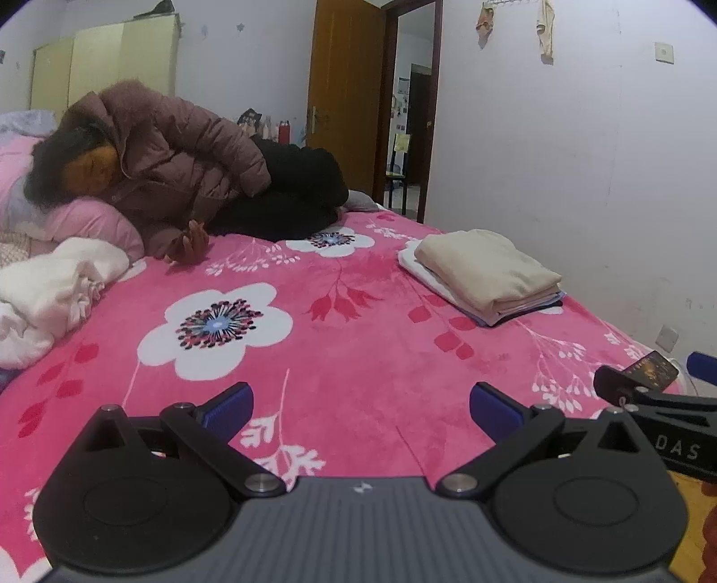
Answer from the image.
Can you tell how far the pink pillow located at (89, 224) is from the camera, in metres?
0.54m
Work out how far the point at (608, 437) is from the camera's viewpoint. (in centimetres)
7cm
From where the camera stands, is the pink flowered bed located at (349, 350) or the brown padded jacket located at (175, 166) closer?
the pink flowered bed
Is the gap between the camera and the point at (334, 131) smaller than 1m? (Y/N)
N
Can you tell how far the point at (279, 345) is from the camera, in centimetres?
46cm
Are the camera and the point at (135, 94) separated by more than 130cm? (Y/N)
N
